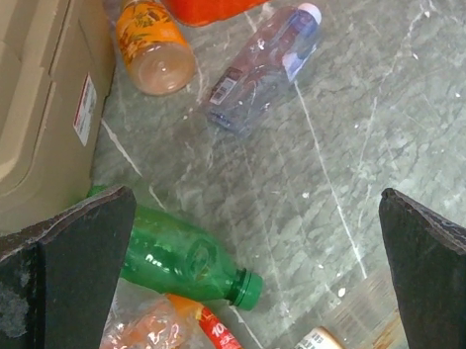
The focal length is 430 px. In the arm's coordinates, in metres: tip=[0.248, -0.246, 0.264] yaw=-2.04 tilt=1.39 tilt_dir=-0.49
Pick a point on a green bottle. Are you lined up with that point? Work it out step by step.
Green bottle: at (179, 263)
Going straight down, the gripper lands at: (228, 298)
Offset right in the picture ≈ -0.039 m
Offset up in the picture ≈ 0.019 m
Picture right, in the arm's axes = (cos(yaw), sin(yaw)) = (cos(-2.04), sin(-2.04)) = (-0.452, -0.892)
Picture up, in the arm's axes = (-sin(yaw), cos(yaw)) = (0.892, -0.452)
Move = offset right × picture right + offset up × picture up = -0.039 × (-0.452, -0.892) + 0.019 × (0.892, -0.452) = (0.035, 0.026) m
Goal = tip + move = (0.248, -0.246) + (0.035, 0.026) = (0.283, -0.220) m
Distance to move = √(0.035² + 0.026²) = 0.044 m
Lined up (within 0.02 m)? 0.044 ≥ 0.02, so no
